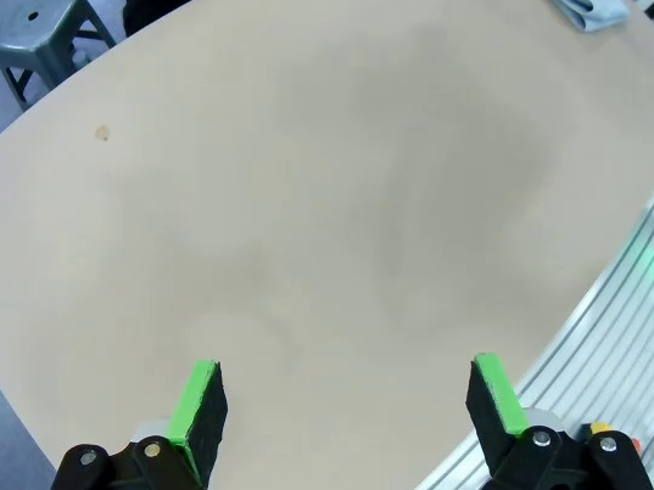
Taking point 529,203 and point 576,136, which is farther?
point 576,136

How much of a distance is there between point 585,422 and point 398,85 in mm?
571

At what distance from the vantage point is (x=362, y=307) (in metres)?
0.427

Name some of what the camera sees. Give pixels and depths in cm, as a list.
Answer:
- stool (45, 33): 93.4 cm

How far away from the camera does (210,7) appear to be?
1.592 ft

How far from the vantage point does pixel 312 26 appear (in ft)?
1.632

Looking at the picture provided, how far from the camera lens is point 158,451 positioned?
0.300 ft

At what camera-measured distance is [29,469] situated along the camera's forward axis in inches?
40.03

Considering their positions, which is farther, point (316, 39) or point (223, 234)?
point (316, 39)

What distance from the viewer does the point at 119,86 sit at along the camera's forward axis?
1.459 ft

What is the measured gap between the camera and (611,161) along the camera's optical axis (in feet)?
1.718

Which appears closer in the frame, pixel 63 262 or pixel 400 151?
pixel 63 262

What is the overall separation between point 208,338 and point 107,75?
0.321 meters

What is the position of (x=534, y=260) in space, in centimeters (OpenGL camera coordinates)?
(23.5, -1.8, -46.7)

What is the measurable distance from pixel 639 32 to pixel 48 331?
103.5cm

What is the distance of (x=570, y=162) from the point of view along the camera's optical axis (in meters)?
0.509

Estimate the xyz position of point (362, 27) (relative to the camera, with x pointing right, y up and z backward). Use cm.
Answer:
(4.2, 27.3, -50.8)

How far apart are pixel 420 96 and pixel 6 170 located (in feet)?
1.604
